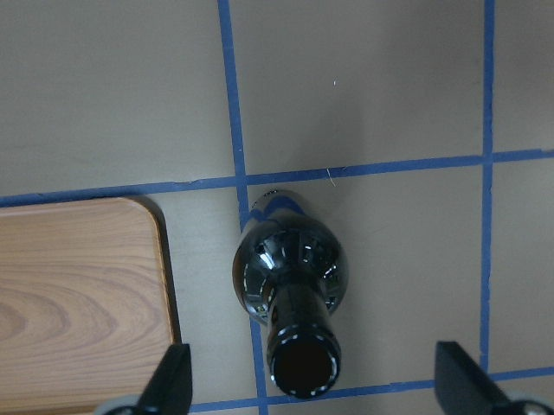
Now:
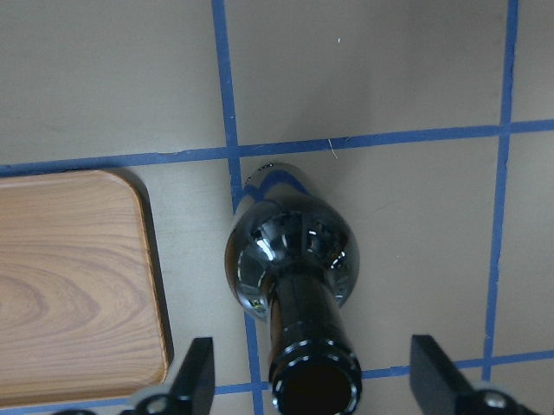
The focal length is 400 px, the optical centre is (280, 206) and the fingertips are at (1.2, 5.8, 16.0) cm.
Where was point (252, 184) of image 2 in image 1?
[257, 208]
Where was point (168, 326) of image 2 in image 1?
[180, 341]
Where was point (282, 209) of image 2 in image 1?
[282, 227]
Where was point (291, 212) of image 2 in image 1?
[290, 229]
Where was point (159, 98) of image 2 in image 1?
[176, 134]
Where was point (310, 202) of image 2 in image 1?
[306, 222]
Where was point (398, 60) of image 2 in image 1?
[388, 99]
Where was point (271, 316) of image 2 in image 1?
[271, 316]
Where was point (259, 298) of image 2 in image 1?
[262, 304]
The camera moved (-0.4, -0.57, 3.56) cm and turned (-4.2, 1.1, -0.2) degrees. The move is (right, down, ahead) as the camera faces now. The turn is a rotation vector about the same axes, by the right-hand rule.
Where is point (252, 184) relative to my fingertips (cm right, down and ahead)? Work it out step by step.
Same point in image 1: (257, 208)
Lens distortion: small
With the camera's turn undone = (257, 208) rotated by (4.2, -1.1, 0.2) degrees = (249, 179)
Shift in y = 179 - 184 = -5 px, too small to triangulate
Estimated depth ≈ 31.0 cm
Right of the camera = (x - centre x) * depth / focal length = (252 - 280) * 31.0 / 400 = -2.2 cm
Down from the camera = (y - centre y) * depth / focal length = (184 - 206) * 31.0 / 400 = -1.7 cm
Offset = (right, down, depth) - fingertips = (-2.2, -1.7, 31.0) - (1.2, 5.8, 16.0) = (-3.4, -7.5, 15.0) cm
Between the fingers? no
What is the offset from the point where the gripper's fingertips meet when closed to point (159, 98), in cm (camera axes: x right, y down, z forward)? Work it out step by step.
Same point in image 1: (176, 134)
Lens distortion: small
With the camera's turn undone = (176, 134) rotated by (4.2, -1.1, 0.2) degrees = (166, 102)
Shift in x = 166 - 159 = 7 px, too small to triangulate
Estimated depth ≈ 33.1 cm
Right of the camera = (x - centre x) * depth / focal length = (159 - 280) * 33.1 / 400 = -10.0 cm
Down from the camera = (y - centre y) * depth / focal length = (98 - 206) * 33.1 / 400 = -8.9 cm
Offset = (right, down, depth) - fingertips = (-10.0, -8.9, 33.1) - (1.2, 5.8, 16.0) = (-11.2, -14.7, 17.1) cm
Between the fingers? no
